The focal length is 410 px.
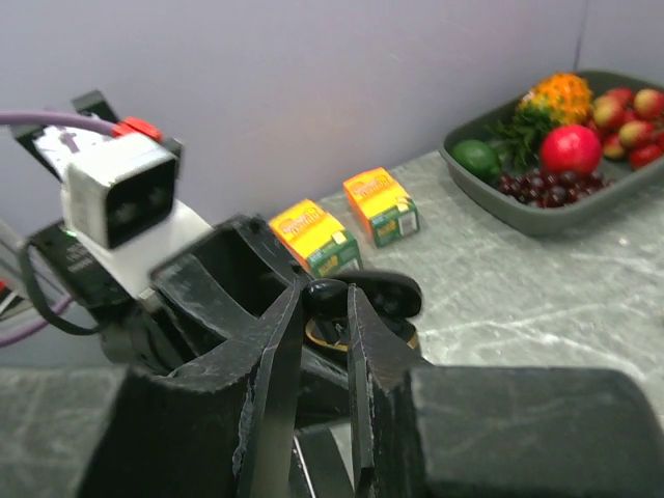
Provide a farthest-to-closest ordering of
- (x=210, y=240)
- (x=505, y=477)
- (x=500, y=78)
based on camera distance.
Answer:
(x=500, y=78) → (x=210, y=240) → (x=505, y=477)

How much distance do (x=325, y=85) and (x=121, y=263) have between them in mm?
516

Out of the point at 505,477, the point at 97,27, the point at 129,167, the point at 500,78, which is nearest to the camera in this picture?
the point at 505,477

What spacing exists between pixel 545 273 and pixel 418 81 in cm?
37.8

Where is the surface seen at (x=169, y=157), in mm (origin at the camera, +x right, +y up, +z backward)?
(-77, 41, -185)

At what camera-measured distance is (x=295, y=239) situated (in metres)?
0.558

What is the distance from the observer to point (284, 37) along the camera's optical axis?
56.8 centimetres

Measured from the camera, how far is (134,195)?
179 mm

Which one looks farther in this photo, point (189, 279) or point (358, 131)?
point (358, 131)

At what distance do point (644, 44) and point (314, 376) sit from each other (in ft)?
2.627

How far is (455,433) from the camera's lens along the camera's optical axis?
0.033 metres

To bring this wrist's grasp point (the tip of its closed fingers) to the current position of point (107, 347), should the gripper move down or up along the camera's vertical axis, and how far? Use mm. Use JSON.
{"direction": "down", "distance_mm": 48}

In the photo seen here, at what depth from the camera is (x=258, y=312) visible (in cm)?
22.7

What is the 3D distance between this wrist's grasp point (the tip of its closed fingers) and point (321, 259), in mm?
375

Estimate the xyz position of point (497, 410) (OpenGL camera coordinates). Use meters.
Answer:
(0.012, -0.013, -0.031)

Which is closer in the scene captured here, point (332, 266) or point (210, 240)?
point (210, 240)

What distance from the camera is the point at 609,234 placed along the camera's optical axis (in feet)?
1.747

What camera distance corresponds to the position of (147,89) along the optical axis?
0.550 m

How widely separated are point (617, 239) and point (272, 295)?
1.648 feet

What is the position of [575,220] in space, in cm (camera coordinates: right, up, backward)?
(30.4, 3.4, -52.2)

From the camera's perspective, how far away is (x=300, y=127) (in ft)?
2.158

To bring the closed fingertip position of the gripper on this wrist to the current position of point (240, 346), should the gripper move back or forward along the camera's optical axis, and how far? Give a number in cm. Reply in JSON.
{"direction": "back", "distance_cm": 5.8}

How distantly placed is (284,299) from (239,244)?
0.096 m

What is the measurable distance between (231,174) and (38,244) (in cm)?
44.9

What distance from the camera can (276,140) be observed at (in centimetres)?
65.7

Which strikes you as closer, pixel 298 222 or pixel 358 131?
pixel 298 222

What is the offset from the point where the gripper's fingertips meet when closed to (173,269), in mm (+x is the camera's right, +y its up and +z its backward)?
(-69, 8, -34)
